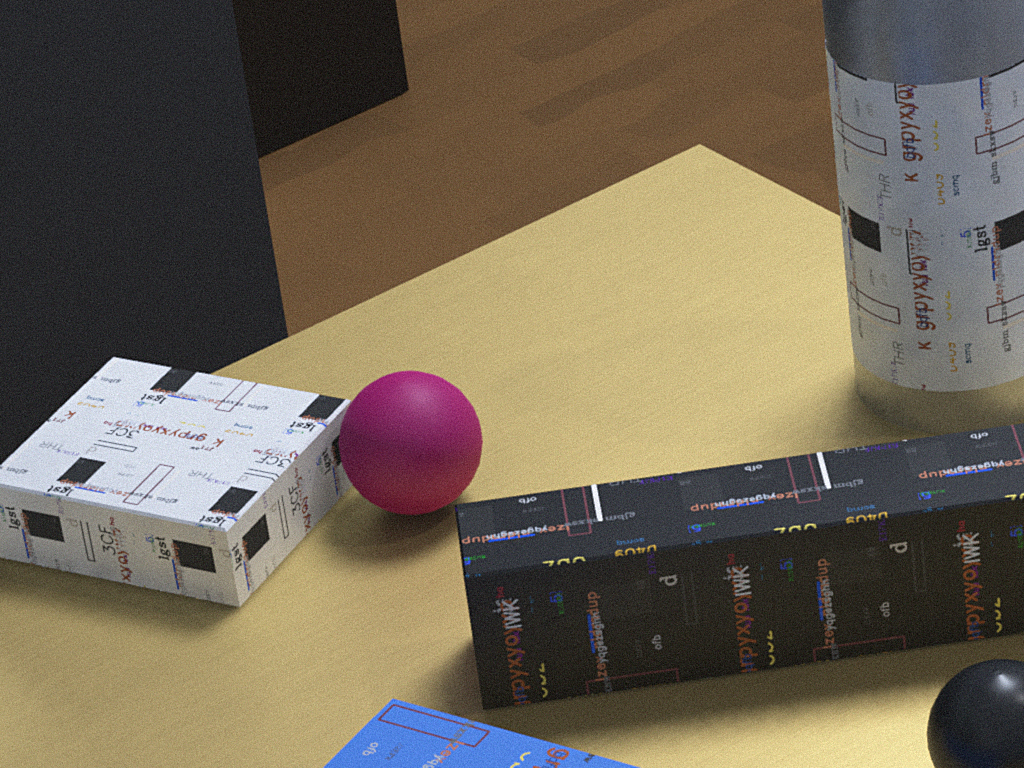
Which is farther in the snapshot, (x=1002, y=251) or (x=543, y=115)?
(x=543, y=115)

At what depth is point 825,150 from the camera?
283.1 cm

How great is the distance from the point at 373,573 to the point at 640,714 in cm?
11.3

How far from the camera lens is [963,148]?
1237 millimetres

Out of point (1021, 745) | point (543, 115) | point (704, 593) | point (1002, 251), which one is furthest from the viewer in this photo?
point (543, 115)

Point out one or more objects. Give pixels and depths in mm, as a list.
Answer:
- ball [410, 442]: 1258 mm

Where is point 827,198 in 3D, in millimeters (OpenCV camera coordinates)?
(204, -120, 2776)

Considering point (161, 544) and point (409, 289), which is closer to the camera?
point (161, 544)

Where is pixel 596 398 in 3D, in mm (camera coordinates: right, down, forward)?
(26, 4, 1329)

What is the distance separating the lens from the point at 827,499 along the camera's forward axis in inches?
46.57

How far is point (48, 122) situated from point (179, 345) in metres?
0.13

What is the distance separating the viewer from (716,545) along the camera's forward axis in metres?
1.17

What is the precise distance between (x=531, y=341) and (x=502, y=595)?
20.0 cm

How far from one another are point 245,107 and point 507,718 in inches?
24.04

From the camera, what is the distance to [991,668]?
1.12 metres

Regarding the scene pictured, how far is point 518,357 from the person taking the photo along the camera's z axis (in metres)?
1.35

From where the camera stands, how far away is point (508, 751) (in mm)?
1118

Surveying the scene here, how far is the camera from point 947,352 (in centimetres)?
127.3
